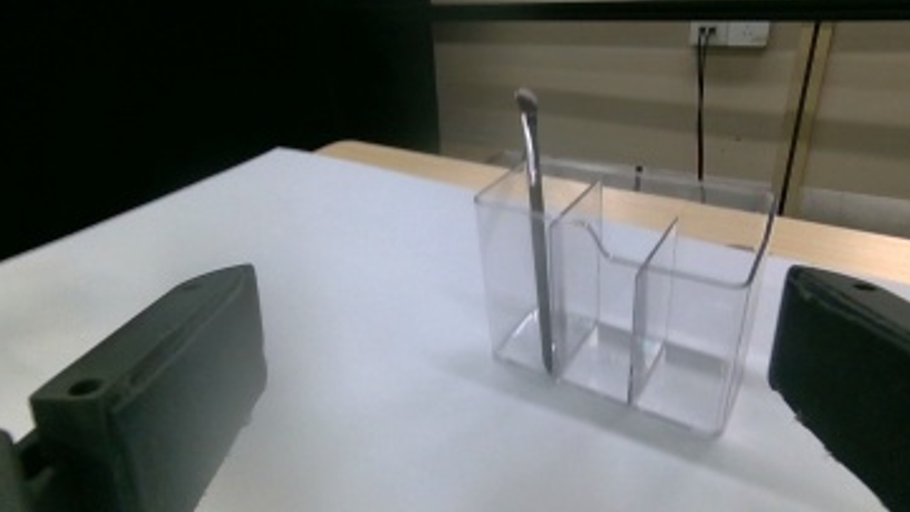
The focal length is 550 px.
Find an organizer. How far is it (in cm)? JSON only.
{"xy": [656, 233], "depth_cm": 27.6}
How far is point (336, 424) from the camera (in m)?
0.283
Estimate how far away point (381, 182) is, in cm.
55.5
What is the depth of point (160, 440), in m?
0.064
